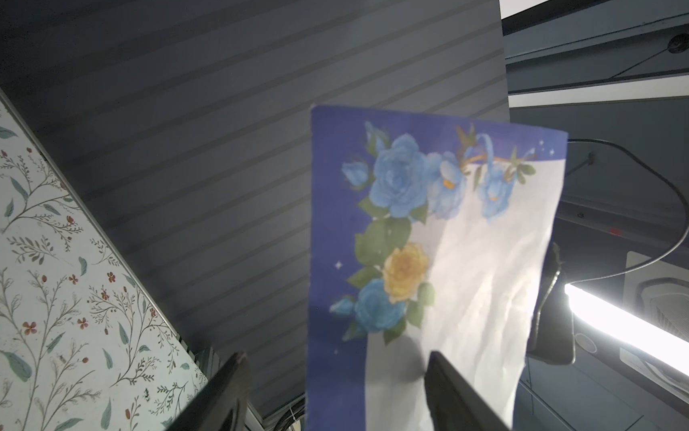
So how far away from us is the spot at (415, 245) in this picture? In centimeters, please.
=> 8.9 cm
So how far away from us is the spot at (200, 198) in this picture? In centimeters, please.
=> 52.8 cm
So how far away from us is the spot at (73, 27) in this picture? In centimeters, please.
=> 39.9 cm
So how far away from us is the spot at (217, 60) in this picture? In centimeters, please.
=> 47.7 cm
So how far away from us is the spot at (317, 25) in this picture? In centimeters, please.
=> 51.8 cm
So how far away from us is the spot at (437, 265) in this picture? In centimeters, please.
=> 9.4 cm
